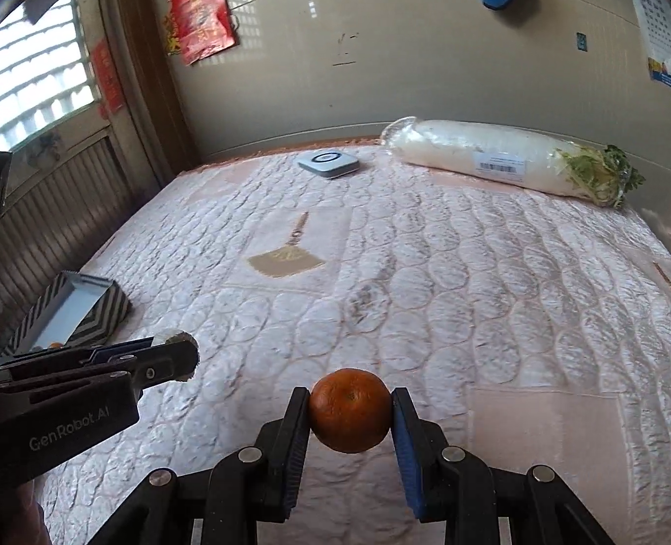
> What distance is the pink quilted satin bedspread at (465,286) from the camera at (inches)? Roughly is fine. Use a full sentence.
The z-distance from the camera to the pink quilted satin bedspread at (465,286) is 8 inches.
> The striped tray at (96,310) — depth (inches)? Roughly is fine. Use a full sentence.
The depth of the striped tray at (96,310) is 9 inches.
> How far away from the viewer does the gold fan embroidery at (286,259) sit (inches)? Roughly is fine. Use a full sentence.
The gold fan embroidery at (286,259) sits 10 inches from the camera.
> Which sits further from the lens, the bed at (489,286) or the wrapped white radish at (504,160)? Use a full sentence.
Ranking the wrapped white radish at (504,160) and the bed at (489,286) by depth, the farther comes out as the wrapped white radish.
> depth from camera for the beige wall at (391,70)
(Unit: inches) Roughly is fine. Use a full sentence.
Along the camera's viewing axis, the beige wall at (391,70) is 22 inches out.
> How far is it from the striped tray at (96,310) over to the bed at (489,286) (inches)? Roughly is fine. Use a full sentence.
The vector from the striped tray at (96,310) to the bed at (489,286) has a length of 13 inches.
